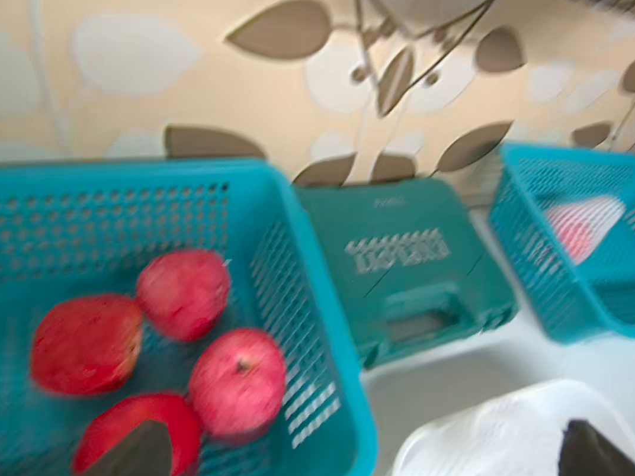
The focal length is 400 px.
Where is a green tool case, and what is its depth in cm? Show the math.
Location: (424, 289)
Edges: (383, 184), (443, 343)
Size in pixels = √((443 − 383)² + (343 − 184)²) = 170 px
Physical size ≈ 17.7 cm
Distance = focal length × physical size ÷ size in pixels = 400 × 17.7 ÷ 170 = 41.6 cm
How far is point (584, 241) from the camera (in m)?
0.52
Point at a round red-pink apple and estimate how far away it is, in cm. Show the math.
Location: (239, 371)
Edges: (216, 340), (266, 433)
Size in pixels = √((266 − 216)² + (433 − 340)²) = 106 px
Physical size ≈ 7.2 cm
Distance = focal length × physical size ÷ size in pixels = 400 × 7.2 ÷ 106 = 27.2 cm
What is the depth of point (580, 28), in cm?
45.2
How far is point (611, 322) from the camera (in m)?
0.38
